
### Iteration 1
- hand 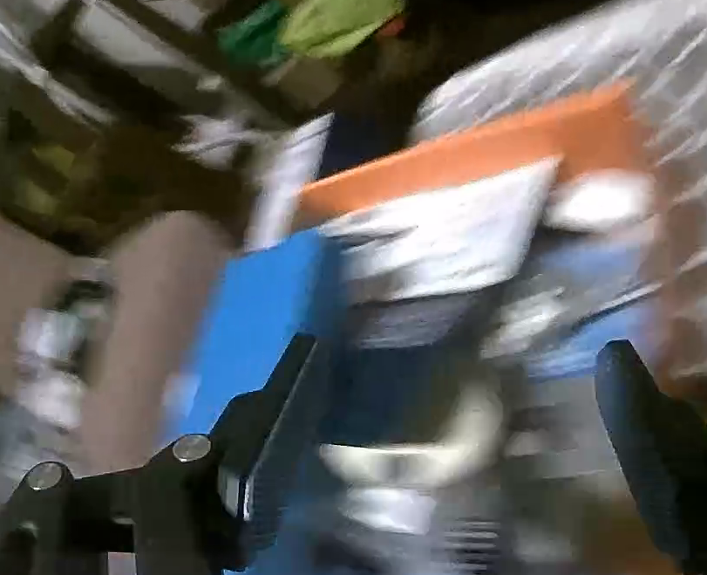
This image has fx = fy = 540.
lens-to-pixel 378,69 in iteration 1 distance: 1.3 m

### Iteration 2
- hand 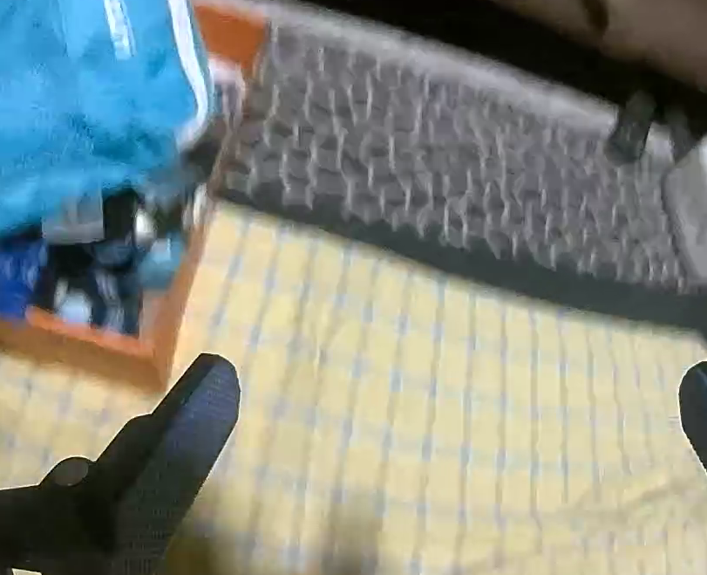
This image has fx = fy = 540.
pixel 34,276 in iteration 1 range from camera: 1.0 m
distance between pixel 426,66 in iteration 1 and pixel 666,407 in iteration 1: 1.2 m
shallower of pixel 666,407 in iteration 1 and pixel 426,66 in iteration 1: Pixel 666,407 in iteration 1
